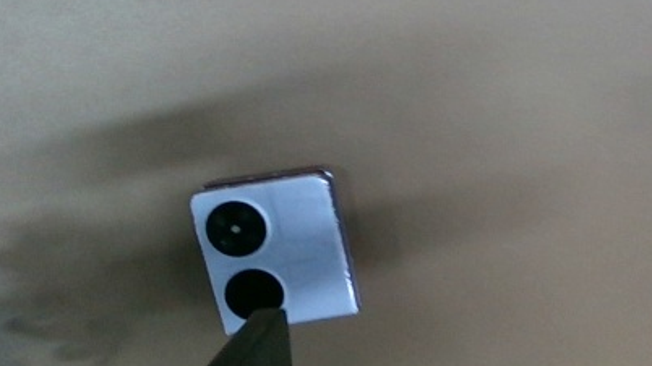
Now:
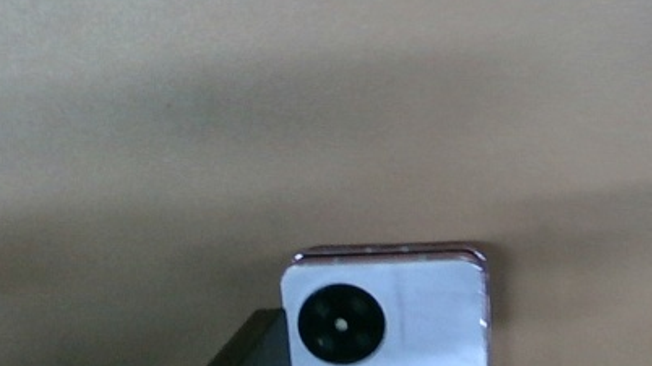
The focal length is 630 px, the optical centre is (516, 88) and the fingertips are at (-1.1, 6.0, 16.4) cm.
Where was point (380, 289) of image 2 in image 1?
[259, 202]
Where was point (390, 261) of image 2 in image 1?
[263, 182]
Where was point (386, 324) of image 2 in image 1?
[267, 225]
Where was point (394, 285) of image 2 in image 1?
[268, 198]
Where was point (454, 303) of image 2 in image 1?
[313, 205]
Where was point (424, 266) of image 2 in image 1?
[287, 183]
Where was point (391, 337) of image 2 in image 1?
[272, 234]
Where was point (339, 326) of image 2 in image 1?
[234, 230]
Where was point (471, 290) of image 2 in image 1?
[322, 196]
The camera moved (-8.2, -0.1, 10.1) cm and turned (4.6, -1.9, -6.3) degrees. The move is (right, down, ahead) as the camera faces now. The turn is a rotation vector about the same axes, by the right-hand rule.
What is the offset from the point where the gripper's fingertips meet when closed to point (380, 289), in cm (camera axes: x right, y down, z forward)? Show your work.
In image 1: (259, 202)
Lens distortion: small
With the camera's turn undone = (259, 202) rotated by (-4.6, 1.9, 6.3) degrees = (265, 225)
Disparity in x = 265 - 380 = -115 px
Pixels from centre = 265 - 516 = -251 px
Depth = (focal length * move right - pixels from centre * move ahead) / disparity = (630 * (-8.2) - (-251) * 10.1) / (-115) = (-5166 - (-2535.1)) / (-115) = -2630.9 / (-115) = 22.9 cm
Right of the camera = (x - centre x) * depth / focal length = (380 - 516) * 22.9 / 630 = -4.9 cm
Down from the camera = (y - centre y) * depth / focal length = (289 - 88) * 22.9 / 630 = 7.3 cm
Offset = (right, down, depth) - fingertips = (-4.9, 7.3, 22.9) - (-1.1, 6.0, 16.4) = (-3.8, 1.3, 6.5) cm
Is that point where the fingertips would close? no
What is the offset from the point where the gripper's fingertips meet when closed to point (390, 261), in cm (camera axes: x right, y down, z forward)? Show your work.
In image 1: (263, 182)
Lens distortion: small
With the camera's turn undone = (263, 182) rotated by (-4.6, 1.9, 6.3) degrees = (272, 205)
Disparity in x = 272 - 390 = -118 px
Pixels from centre = 272 - 516 = -244 px
Depth = (focal length * move right - pixels from centre * move ahead) / disparity = (630 * (-8.2) - (-244) * 10.1) / (-118) = (-5166 - (-2464.4)) / (-118) = -2701.6 / (-118) = 22.9 cm
Right of the camera = (x - centre x) * depth / focal length = (390 - 516) * 22.9 / 630 = -4.6 cm
Down from the camera = (y - centre y) * depth / focal length = (261 - 88) * 22.9 / 630 = 6.3 cm
Offset = (right, down, depth) - fingertips = (-4.6, 6.3, 22.9) - (-1.1, 6.0, 16.4) = (-3.5, 0.3, 6.5) cm
Is that point where the fingertips would close? no
